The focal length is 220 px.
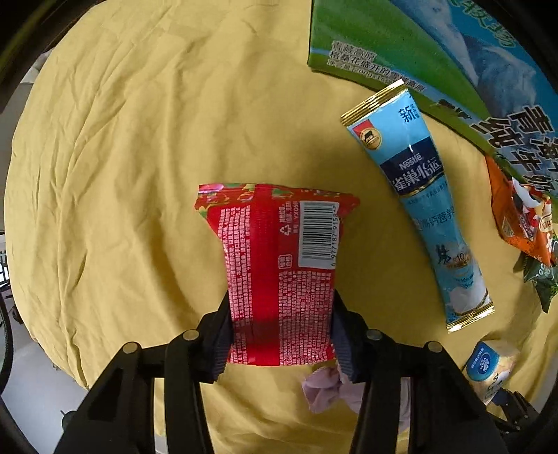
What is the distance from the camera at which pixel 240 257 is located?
8.7cm

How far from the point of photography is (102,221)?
106mm

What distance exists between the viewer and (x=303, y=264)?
0.088 m

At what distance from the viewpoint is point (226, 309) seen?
3.60 inches

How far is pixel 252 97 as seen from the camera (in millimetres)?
100

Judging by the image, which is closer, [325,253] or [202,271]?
[325,253]

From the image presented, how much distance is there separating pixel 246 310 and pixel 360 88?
0.136 meters

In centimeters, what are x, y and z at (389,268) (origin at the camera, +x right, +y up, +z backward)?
(6.3, -1.8, -11.2)

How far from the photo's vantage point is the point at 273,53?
3.83 inches

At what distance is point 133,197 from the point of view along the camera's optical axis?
0.344 ft

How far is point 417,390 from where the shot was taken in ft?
0.160

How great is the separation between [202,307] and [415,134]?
0.494 feet

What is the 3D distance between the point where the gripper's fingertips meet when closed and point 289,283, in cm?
4.5

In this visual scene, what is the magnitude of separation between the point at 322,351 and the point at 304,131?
0.371 ft

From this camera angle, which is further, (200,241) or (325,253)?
(200,241)

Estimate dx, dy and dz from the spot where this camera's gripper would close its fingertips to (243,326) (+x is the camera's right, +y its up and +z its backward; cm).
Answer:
(-1.6, -0.5, 4.0)

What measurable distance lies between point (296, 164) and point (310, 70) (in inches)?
2.49

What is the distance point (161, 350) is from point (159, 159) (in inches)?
3.87

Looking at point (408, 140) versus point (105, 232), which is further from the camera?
point (105, 232)

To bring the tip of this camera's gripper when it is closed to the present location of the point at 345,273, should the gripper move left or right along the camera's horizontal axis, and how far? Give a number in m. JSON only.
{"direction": "right", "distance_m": 0.035}

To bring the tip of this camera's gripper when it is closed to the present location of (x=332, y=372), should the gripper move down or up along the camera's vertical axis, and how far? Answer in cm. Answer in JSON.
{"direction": "down", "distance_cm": 5.2}

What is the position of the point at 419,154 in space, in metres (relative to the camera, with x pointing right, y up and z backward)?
(0.071, 0.042, -0.087)

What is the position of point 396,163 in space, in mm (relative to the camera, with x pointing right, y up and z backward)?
(61, 38, -96)

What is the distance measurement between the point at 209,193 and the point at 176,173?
26 millimetres

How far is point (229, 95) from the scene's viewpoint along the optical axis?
0.326ft
